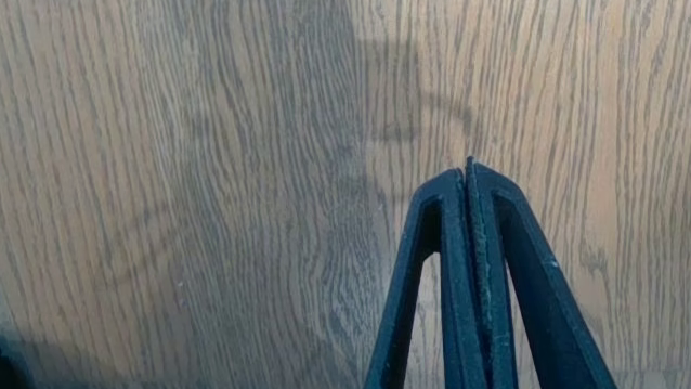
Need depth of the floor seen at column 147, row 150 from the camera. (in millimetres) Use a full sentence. In this image, the depth of the floor seen at column 147, row 150 is roughly 441 millimeters.
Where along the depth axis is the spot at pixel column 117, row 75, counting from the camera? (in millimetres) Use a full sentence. In camera coordinates, the spot at pixel column 117, row 75 has a depth of 424 millimeters.
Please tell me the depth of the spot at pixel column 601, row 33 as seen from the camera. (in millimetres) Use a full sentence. The camera depth at the spot at pixel column 601, row 33 is 388 millimeters.
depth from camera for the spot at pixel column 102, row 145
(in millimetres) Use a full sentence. The z-distance from the camera to the spot at pixel column 102, row 145 is 442 millimeters.
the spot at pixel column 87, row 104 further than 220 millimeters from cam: yes
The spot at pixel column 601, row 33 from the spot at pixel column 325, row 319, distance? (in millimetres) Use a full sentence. Measured in 3D, the distance from the spot at pixel column 601, row 33 to the spot at pixel column 325, row 319 is 255 millimeters.
